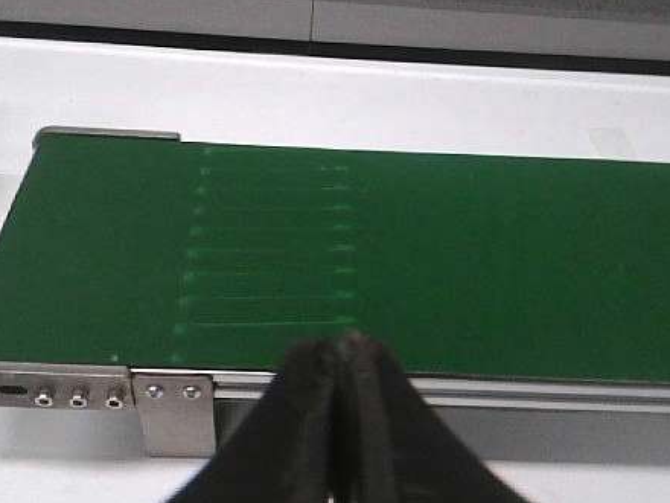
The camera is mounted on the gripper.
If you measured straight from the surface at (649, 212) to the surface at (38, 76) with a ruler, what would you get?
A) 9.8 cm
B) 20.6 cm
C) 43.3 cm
C
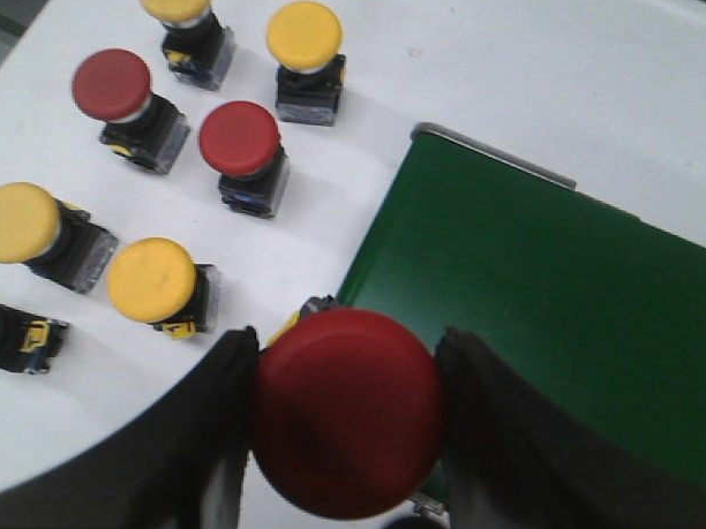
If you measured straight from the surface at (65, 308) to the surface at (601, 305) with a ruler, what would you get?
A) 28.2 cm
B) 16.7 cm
A
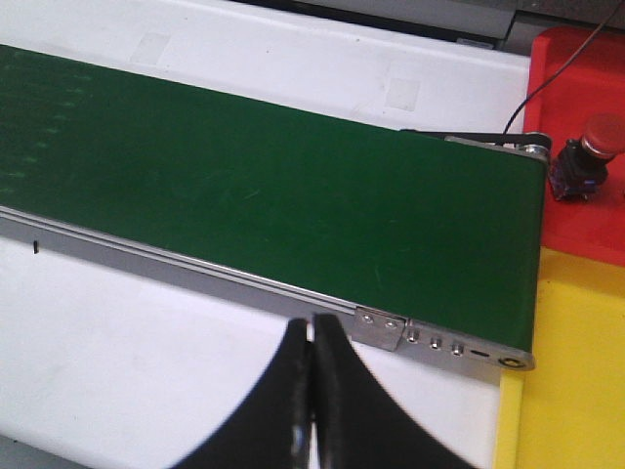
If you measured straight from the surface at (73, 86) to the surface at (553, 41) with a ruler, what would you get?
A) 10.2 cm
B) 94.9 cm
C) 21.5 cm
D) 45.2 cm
D
